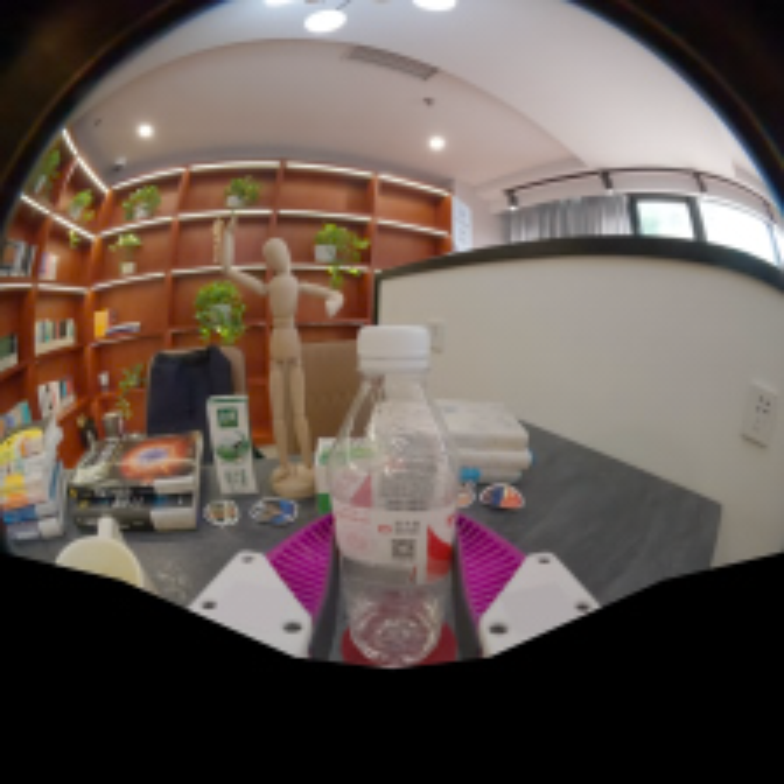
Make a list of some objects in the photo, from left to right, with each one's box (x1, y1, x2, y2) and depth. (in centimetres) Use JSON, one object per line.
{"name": "chair", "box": [147, 346, 245, 462], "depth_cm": 78.4}
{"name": "green potted plant", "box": [196, 280, 245, 343], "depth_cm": 180.0}
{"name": "green white carton", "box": [206, 396, 259, 494], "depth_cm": 33.6}
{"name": "wooden mannequin figure", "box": [214, 217, 343, 500], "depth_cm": 32.6}
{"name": "green potted plant", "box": [224, 175, 262, 210], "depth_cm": 167.3}
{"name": "chair", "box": [284, 340, 360, 455], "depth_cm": 99.4}
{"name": "green potted plant", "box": [315, 224, 371, 287], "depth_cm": 204.2}
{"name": "white wall socket", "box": [427, 318, 444, 354], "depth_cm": 96.1}
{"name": "round sticker", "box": [480, 483, 525, 511], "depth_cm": 37.0}

